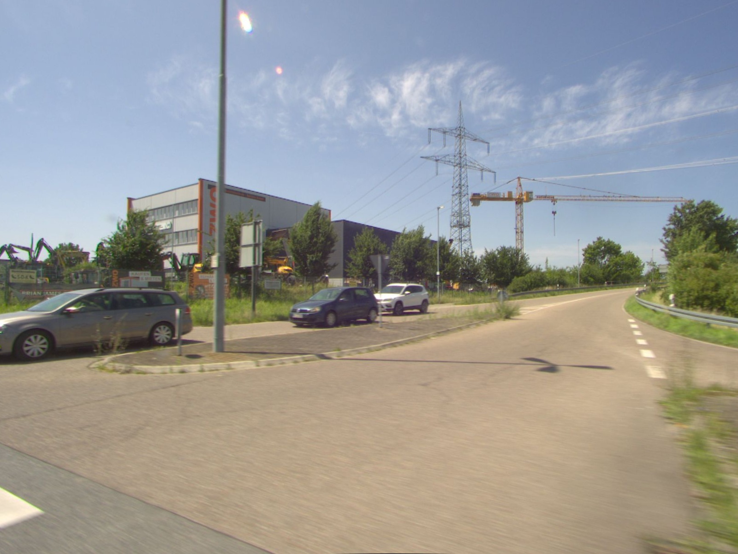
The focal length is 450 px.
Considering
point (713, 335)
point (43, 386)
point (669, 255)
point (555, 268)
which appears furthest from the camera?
point (555, 268)

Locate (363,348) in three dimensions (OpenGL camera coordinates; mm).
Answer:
(-129, -1649, -10880)

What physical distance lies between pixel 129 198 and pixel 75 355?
6399cm

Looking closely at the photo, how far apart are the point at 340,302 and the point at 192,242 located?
1791 inches

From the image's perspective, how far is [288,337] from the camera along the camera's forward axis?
41.8 feet

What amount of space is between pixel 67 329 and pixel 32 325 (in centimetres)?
66

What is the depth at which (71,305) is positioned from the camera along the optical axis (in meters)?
10.4

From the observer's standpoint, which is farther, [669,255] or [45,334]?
[669,255]

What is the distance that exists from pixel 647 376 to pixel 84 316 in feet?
38.9

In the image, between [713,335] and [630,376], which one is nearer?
[630,376]

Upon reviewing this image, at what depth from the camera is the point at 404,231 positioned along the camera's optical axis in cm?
5203

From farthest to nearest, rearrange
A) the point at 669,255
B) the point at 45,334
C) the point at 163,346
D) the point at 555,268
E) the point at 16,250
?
the point at 555,268, the point at 16,250, the point at 669,255, the point at 163,346, the point at 45,334

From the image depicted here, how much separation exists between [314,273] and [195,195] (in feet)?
86.3

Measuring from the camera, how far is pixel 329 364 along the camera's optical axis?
9.25m

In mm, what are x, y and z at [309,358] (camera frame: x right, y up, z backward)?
(-1256, -1671, -9689)

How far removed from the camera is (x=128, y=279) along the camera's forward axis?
26323 millimetres

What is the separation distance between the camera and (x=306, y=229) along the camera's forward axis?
40.0 metres

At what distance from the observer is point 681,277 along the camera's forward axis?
96.9 ft

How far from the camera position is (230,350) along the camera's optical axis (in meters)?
10.4

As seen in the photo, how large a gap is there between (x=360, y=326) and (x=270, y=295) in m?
23.6

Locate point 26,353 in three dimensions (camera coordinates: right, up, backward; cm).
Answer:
(-693, -150, -953)

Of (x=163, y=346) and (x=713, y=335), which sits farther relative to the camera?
(x=713, y=335)

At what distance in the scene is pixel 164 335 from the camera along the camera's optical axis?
467 inches
